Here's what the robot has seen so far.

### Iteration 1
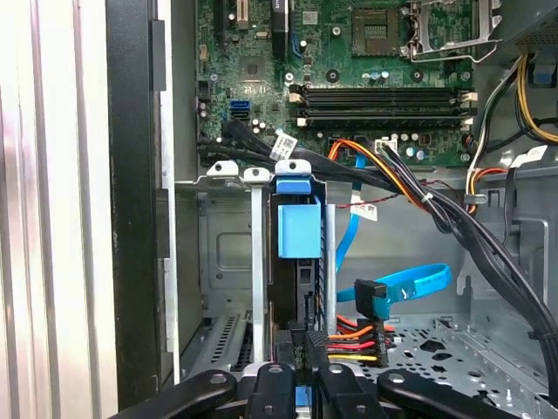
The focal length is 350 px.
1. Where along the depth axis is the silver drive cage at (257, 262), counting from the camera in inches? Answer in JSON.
{"result_in": 6.8}
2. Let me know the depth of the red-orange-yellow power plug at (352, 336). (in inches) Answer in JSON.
{"result_in": 7.0}
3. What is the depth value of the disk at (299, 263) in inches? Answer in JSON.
{"result_in": 6.9}

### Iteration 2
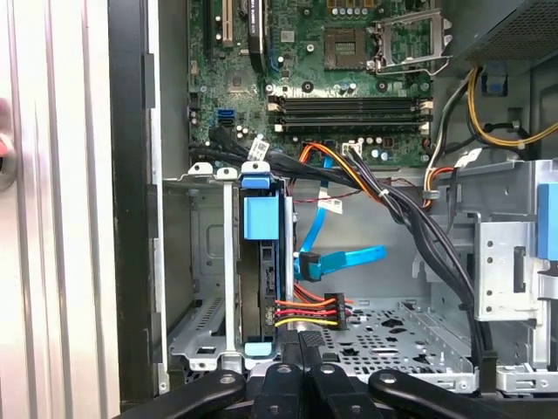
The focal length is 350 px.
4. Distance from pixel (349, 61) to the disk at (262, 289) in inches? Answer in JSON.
{"result_in": 9.8}
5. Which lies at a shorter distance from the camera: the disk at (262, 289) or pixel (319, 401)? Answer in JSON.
{"result": "pixel (319, 401)"}
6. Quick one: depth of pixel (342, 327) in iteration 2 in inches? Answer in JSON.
{"result_in": 8.8}
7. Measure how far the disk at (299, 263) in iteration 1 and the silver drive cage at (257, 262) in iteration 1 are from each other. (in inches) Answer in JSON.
{"result_in": 0.8}
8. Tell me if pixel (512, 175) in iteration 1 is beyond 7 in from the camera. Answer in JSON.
{"result": true}
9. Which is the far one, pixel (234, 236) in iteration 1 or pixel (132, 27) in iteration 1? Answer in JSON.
{"result": "pixel (234, 236) in iteration 1"}
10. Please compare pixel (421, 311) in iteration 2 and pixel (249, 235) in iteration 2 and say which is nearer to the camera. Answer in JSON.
{"result": "pixel (249, 235) in iteration 2"}
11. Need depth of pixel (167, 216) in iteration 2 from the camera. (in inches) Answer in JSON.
{"result_in": 11.4}
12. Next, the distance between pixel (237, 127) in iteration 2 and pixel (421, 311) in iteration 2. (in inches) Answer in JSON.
{"result_in": 10.5}
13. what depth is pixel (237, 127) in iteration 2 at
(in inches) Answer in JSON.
{"result_in": 13.3}
